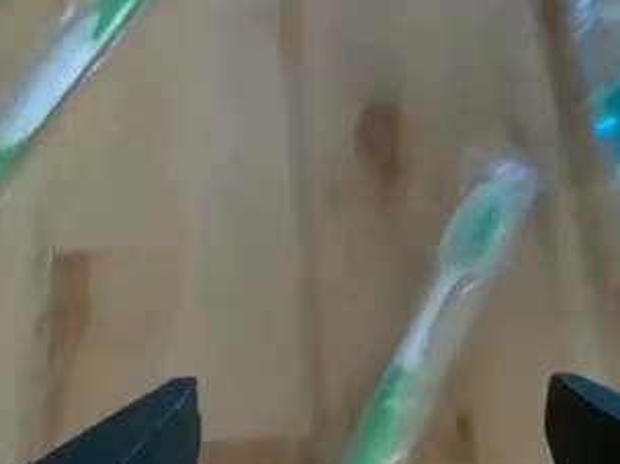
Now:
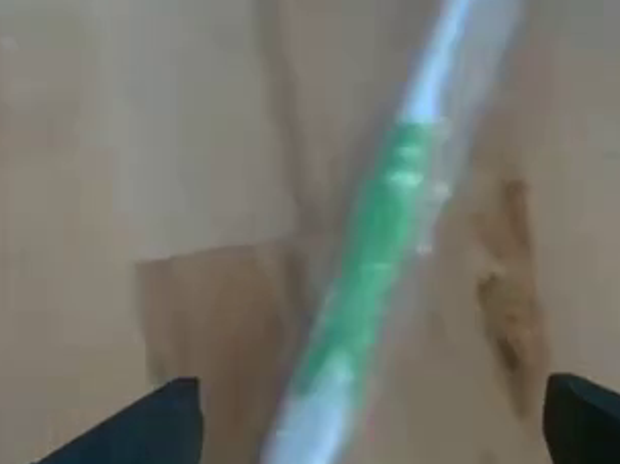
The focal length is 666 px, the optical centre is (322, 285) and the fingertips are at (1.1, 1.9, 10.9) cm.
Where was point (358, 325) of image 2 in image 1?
out of view
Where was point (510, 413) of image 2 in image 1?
out of view
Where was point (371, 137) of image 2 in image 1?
[373, 376]
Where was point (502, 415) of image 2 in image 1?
out of view
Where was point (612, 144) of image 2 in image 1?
[531, 399]
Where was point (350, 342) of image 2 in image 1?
out of view
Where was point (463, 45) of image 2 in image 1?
[441, 324]
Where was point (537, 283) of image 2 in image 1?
out of view
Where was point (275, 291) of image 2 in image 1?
out of view
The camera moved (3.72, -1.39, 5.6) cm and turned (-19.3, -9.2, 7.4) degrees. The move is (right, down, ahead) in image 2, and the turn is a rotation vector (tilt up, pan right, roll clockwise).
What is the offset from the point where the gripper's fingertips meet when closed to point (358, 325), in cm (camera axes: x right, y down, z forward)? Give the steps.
In image 1: out of view, so can't triangulate
Estimated depth ~ 13.9 cm
Right of the camera = (x - centre x) * depth / focal length = (358 - 322) * 13.9 / 666 = 0.8 cm
Down from the camera = (y - centre y) * depth / focal length = (325 - 285) * 13.9 / 666 = 0.8 cm
Offset = (right, down, depth) - fingertips = (0.8, 0.8, 13.9) - (1.1, 1.9, 10.9) = (-0.3, -1.1, 3.0) cm
Between the fingers? no
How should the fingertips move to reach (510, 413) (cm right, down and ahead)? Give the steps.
In image 1: out of view, so can't triangulate
Estimated depth ~ 13.9 cm
Right of the camera = (x - centre x) * depth / focal length = (510 - 322) * 13.9 / 666 = 3.9 cm
Down from the camera = (y - centre y) * depth / focal length = (413 - 285) * 13.9 / 666 = 2.7 cm
Offset = (right, down, depth) - fingertips = (3.9, 2.7, 13.9) - (1.1, 1.9, 10.9) = (2.8, 0.8, 3.0) cm
Between the fingers? no
